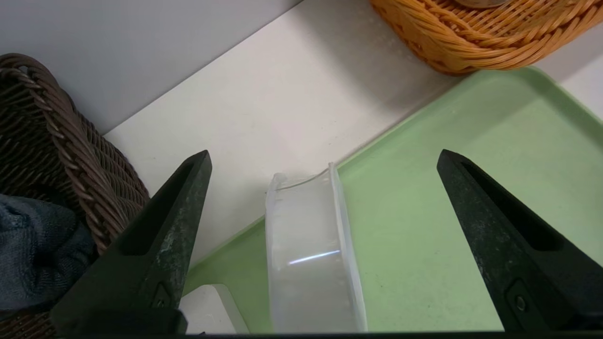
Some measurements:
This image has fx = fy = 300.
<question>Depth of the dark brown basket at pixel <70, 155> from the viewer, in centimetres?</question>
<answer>17.8 centimetres</answer>
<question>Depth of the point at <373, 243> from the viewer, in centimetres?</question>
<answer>23.0 centimetres</answer>
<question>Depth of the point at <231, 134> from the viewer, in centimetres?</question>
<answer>28.0 centimetres</answer>
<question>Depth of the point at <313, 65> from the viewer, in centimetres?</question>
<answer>28.4 centimetres</answer>
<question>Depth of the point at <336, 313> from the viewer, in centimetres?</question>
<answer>14.6 centimetres</answer>
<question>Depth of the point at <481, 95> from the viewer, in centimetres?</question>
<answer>24.3 centimetres</answer>
